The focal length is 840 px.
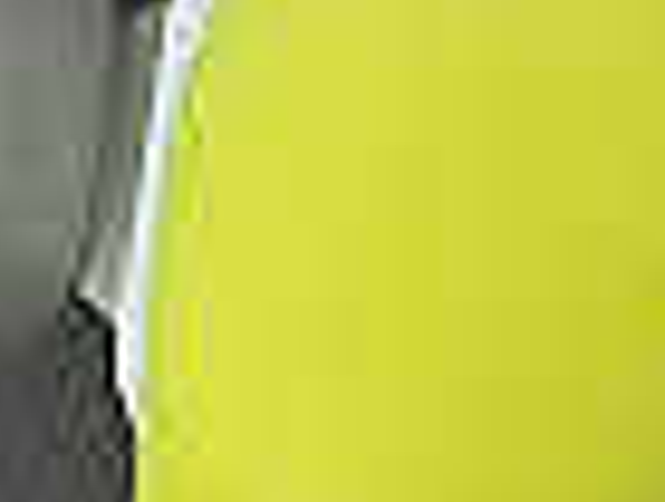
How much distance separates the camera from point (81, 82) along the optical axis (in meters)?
0.59

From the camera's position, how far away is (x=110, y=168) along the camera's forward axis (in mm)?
610

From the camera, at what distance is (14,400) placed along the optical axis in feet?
2.83

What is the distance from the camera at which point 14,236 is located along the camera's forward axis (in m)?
0.59

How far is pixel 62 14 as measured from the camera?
1.891 ft

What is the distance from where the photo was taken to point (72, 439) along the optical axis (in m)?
0.92

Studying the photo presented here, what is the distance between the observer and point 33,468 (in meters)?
0.90

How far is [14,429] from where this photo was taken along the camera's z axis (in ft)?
2.87

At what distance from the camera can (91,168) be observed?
1.983 ft
